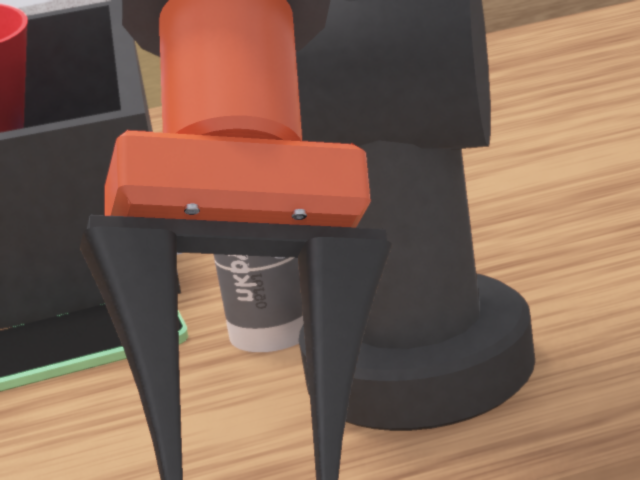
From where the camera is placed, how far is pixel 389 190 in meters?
0.753

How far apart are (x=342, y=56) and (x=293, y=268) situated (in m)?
0.184

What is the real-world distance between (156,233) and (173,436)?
0.064m

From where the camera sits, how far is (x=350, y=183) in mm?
493

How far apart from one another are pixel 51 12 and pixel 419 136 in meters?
0.535

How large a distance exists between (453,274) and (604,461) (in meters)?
0.119

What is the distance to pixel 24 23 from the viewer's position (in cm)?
109.4

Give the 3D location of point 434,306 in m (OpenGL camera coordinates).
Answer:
(0.057, -0.033, -0.779)

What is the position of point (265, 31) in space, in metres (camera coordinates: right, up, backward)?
(-0.018, 0.068, -0.508)

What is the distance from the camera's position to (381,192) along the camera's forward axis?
0.754 m

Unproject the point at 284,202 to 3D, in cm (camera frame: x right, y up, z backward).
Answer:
(-1.1, 1.2, -48.6)

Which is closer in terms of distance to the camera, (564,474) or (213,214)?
(213,214)

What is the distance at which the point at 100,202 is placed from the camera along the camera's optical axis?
3.097 ft

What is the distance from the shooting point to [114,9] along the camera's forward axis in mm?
1173

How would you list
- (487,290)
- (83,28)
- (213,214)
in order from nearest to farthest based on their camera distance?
(213,214) < (487,290) < (83,28)

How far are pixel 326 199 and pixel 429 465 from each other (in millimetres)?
291

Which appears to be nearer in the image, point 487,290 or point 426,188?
point 426,188

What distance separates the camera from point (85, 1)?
542.5cm

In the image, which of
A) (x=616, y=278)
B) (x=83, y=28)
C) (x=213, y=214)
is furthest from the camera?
(x=83, y=28)

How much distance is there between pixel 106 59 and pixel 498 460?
1.895ft

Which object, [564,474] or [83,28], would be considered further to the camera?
[83,28]

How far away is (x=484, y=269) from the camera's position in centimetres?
94.2

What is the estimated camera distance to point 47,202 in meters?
0.939
